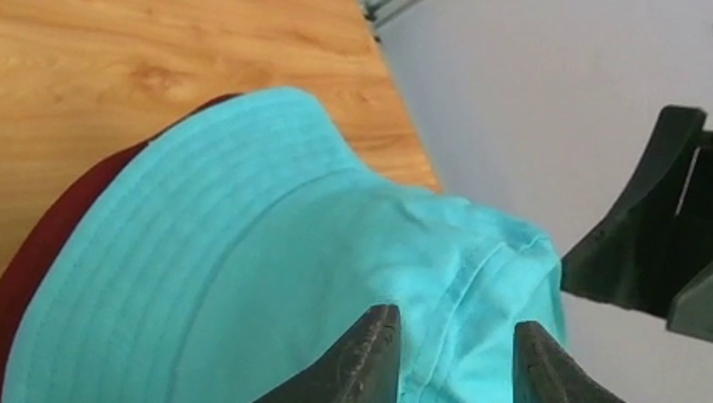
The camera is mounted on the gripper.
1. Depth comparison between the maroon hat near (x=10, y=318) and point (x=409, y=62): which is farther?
Point (x=409, y=62).
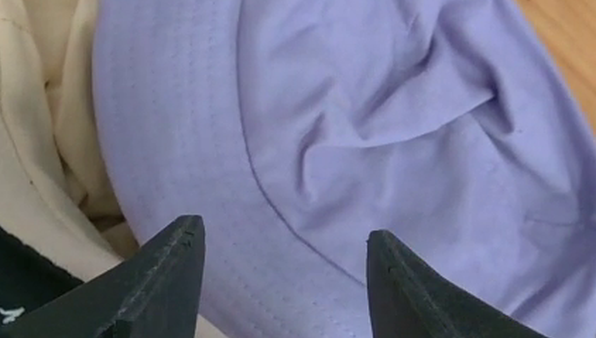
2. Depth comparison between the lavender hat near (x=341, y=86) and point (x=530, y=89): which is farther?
Point (x=530, y=89).
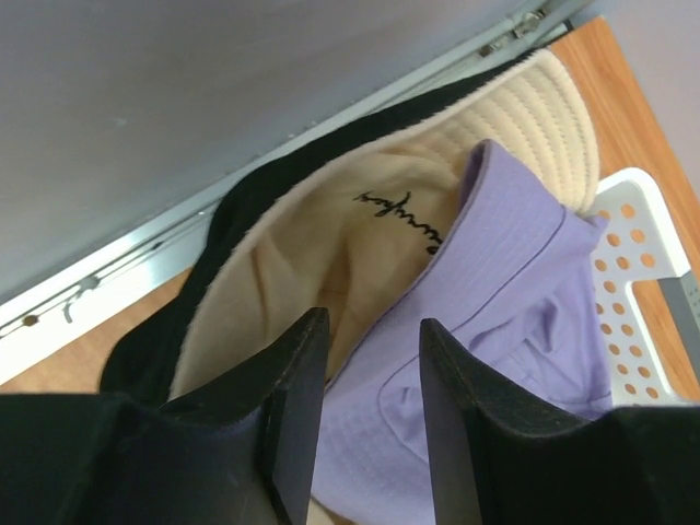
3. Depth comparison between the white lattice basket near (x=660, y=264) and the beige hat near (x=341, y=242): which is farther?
The white lattice basket.
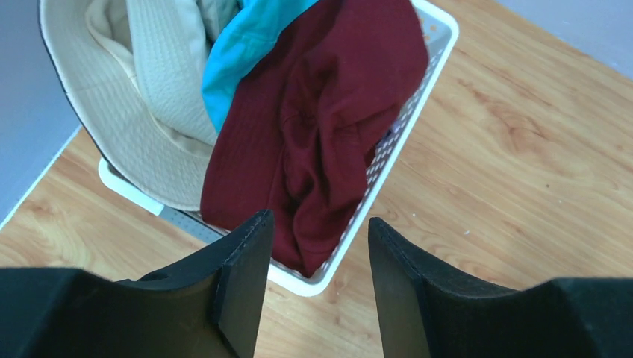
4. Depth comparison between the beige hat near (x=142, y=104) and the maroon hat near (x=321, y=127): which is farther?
The beige hat.
